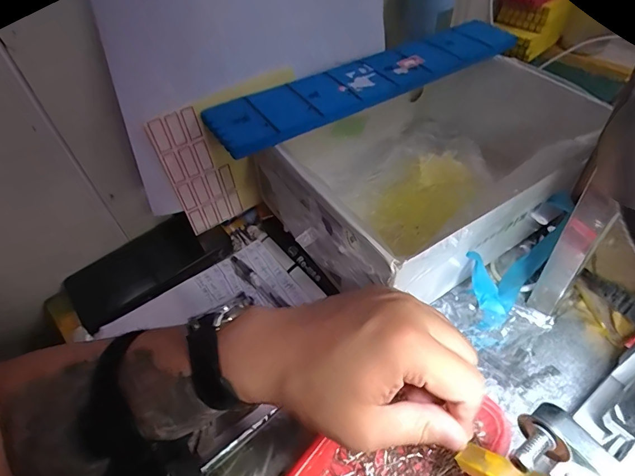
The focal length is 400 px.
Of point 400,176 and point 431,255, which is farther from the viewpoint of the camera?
point 400,176

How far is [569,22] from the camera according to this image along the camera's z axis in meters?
0.685

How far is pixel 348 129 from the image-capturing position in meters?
0.463

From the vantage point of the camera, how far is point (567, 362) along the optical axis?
0.332 meters

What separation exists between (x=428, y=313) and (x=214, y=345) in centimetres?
12.9

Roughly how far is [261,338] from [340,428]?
2.74 inches

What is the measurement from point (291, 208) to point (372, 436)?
202 mm

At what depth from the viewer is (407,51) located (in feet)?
1.405

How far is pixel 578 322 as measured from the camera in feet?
1.169

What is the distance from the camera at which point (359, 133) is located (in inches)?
18.78

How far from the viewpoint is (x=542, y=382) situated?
0.325 meters

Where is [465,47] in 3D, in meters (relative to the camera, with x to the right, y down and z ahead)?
(0.165, -0.212, 0.447)

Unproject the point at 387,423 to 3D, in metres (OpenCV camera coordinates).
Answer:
(0.037, 0.099, 0.214)

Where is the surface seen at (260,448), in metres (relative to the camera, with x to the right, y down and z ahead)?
(-0.043, 0.159, 0.302)

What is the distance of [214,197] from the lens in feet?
1.391

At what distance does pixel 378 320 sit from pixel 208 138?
25.3cm

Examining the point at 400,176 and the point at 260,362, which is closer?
the point at 260,362

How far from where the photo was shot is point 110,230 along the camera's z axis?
0.476 metres

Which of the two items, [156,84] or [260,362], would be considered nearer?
[260,362]

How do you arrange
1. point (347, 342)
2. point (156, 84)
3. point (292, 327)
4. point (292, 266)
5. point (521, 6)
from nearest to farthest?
point (347, 342) < point (292, 327) < point (156, 84) < point (292, 266) < point (521, 6)

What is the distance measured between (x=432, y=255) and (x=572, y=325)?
17.3 centimetres

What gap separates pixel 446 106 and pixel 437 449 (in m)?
0.499

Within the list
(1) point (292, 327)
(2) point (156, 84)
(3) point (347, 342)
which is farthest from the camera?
(2) point (156, 84)
